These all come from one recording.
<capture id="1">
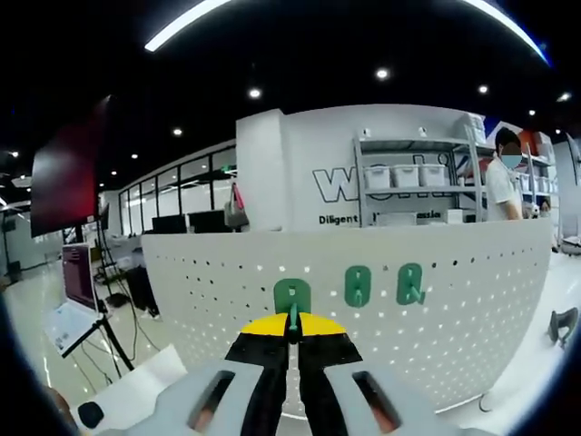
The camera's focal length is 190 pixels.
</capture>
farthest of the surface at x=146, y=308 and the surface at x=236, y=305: The surface at x=146, y=308.
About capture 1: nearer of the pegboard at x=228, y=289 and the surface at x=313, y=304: The surface at x=313, y=304.
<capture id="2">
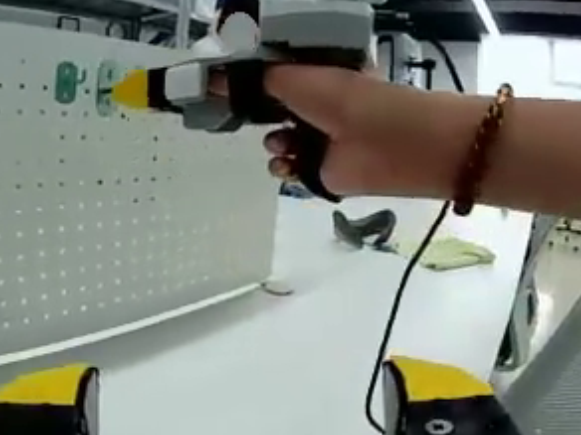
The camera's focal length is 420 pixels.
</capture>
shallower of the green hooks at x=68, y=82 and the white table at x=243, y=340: The green hooks.
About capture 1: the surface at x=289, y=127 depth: 261cm.
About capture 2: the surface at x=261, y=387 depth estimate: 44cm.
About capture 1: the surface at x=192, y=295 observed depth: 25cm.
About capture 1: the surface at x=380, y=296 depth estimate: 17cm.
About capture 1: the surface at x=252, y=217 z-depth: 259cm.
